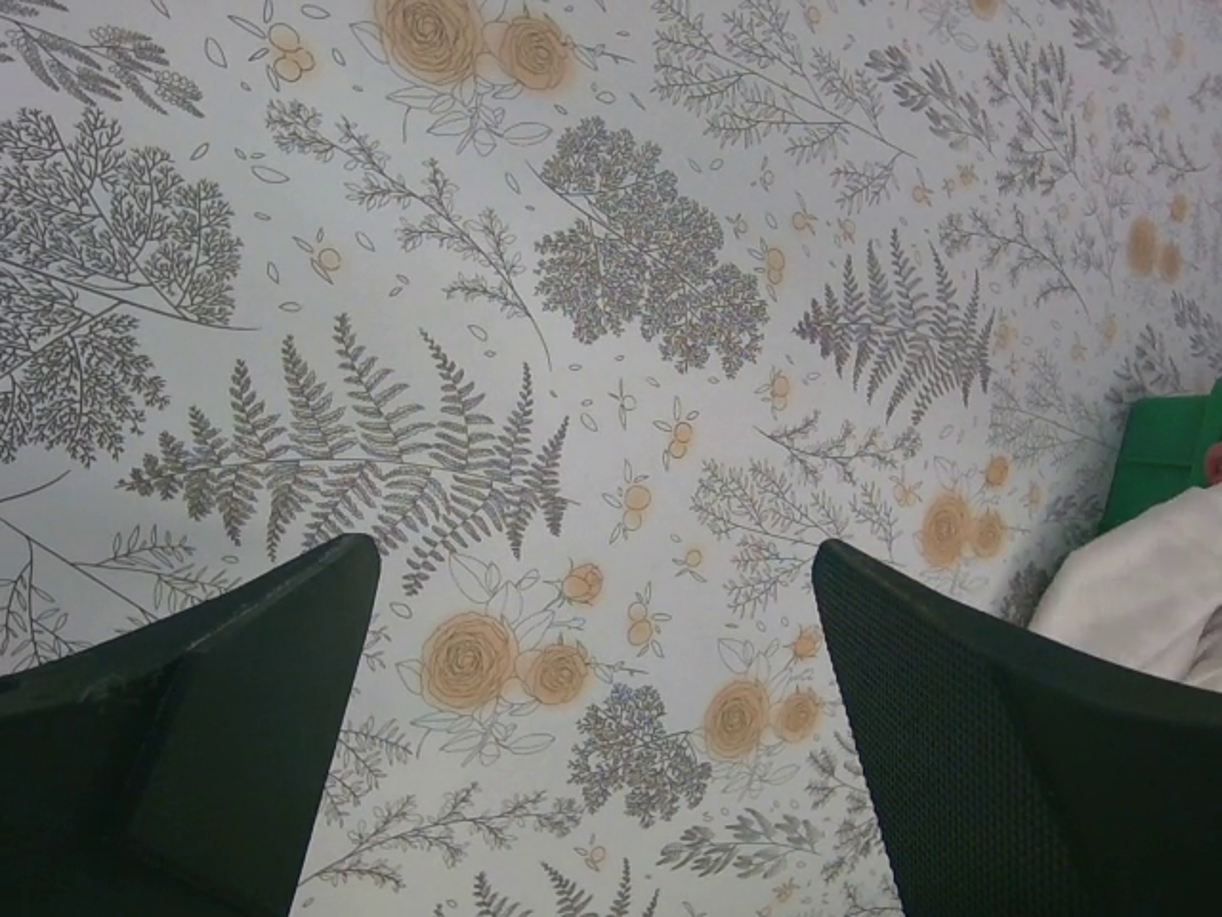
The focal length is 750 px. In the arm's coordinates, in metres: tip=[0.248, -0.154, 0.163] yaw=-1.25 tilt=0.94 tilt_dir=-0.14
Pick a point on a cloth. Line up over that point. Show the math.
Cloth: pixel (1135, 597)
Spot straight below the gripper: (385, 492)
Offset right in the image ≈ 0.421 m
Offset up in the image ≈ -0.079 m
Image right, in the arm's axes = (cos(yaw), sin(yaw)) = (cos(-1.25), sin(-1.25)) = (0.315, -0.949)
Image up, in the arm's axes = (-sin(yaw), cos(yaw)) = (0.949, 0.315)
Move = offset right × image right + offset up × image up = 0.421 × (0.315, -0.949) + (-0.079) × (0.949, 0.315) = (0.058, -0.424) m
New position = tip + move = (0.248, -0.154) + (0.058, -0.424) = (0.306, -0.578) m
Length of the move = √(0.058² + (-0.424)²) = 0.428 m
Lined up to begin with (within 0.02 m)? 0.428 ≥ 0.02, so no
